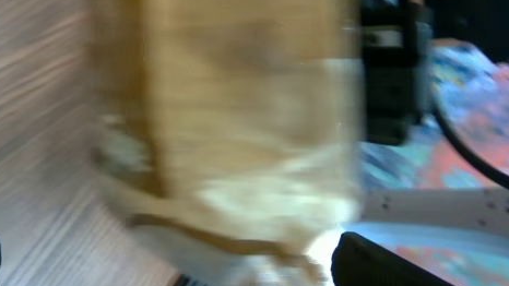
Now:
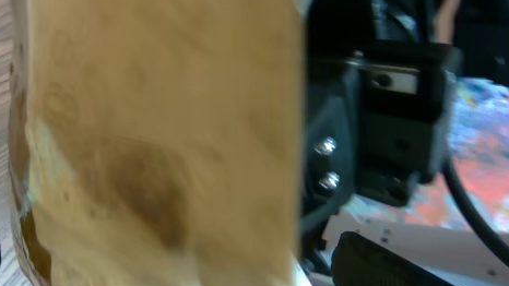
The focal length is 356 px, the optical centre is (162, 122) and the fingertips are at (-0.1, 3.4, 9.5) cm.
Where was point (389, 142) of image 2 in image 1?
[384, 92]
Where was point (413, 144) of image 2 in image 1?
[402, 87]
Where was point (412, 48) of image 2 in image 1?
[392, 11]
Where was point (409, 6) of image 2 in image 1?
out of view
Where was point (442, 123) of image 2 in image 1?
[421, 67]
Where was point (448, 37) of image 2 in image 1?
[420, 3]
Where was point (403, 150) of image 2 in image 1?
[396, 95]
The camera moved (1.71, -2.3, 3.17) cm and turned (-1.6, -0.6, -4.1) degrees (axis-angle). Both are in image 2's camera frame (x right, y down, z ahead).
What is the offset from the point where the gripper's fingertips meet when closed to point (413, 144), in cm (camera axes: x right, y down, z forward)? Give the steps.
Match in image 1: (402, 87)
Lens distortion: small
With the camera's turn undone = (402, 87) rotated by (1.6, 0.6, 4.1) degrees = (410, 94)
Parallax in y = 94 - 144 = -50 px
Pixels from centre = 94 - 122 = -28 px
Depth = (focal length * move down - pixels from centre * move ahead) / parallax = (356 * (-2.3) - (-28) * 3.17) / (-50) = (-818.8 - (-88.76)) / (-50) = -730.04 / (-50) = 14.6 cm
Right of the camera = (x - centre x) * depth / focal length = (413 - 162) * 14.6 / 356 = 10.3 cm
Down from the camera = (y - centre y) * depth / focal length = (144 - 122) * 14.6 / 356 = 0.9 cm
Offset = (right, down, depth) - fingertips = (10.3, 0.9, 14.6) - (-0.1, 3.4, 9.5) = (10.4, -2.5, 5.1) cm
Between the fingers? no
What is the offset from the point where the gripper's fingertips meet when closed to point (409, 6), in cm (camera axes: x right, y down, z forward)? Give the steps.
Match in image 1: out of view, so can't triangulate
Depth: about 16.3 cm
Right of the camera: about 11.5 cm
Down from the camera: about -5.4 cm
Offset = (right, down, depth) - fingertips = (11.5, -5.4, 16.3) - (-0.1, 3.4, 9.5) = (11.6, -8.8, 6.8) cm
Between the fingers? no
